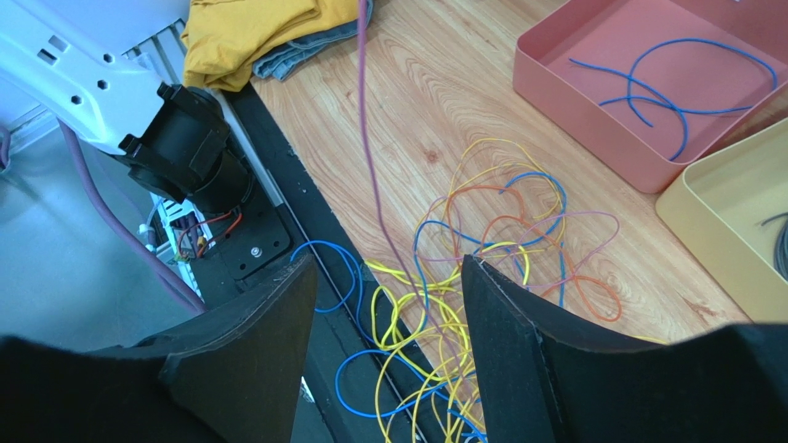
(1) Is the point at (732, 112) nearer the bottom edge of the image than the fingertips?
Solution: no
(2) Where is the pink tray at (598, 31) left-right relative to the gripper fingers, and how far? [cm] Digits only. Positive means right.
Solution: +22.4
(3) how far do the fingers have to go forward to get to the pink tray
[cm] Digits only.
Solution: 34.4
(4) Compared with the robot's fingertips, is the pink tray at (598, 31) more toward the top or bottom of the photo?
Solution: top
